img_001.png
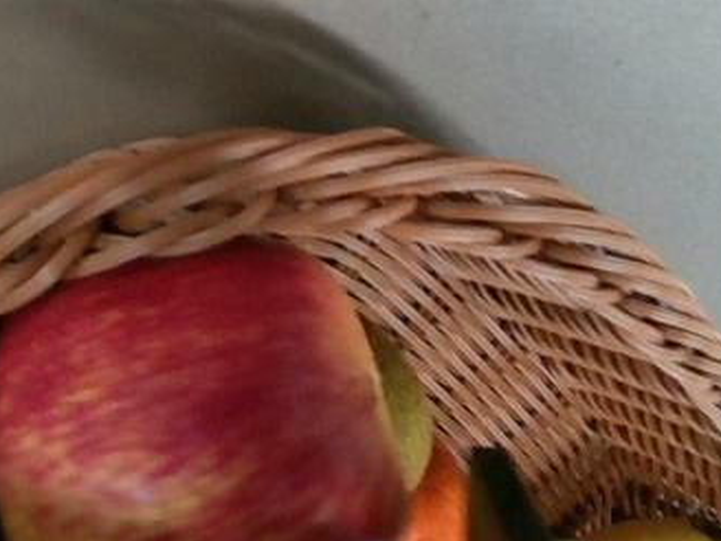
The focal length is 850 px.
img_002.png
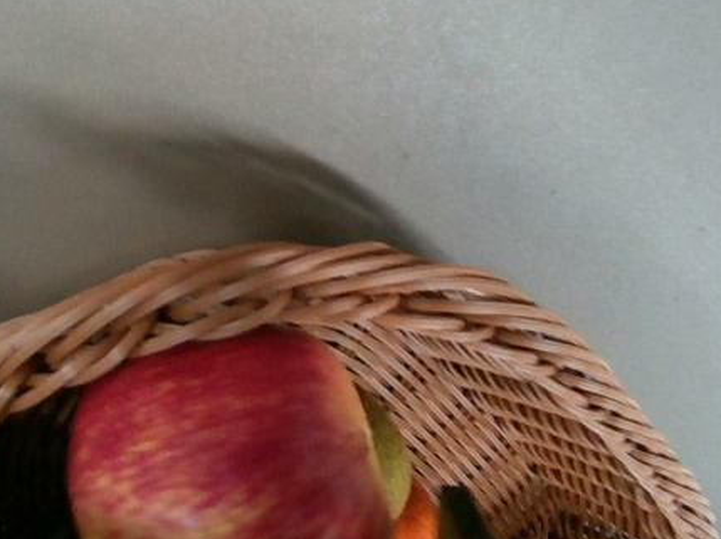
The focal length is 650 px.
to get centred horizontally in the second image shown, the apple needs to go right.
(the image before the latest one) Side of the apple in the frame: left.
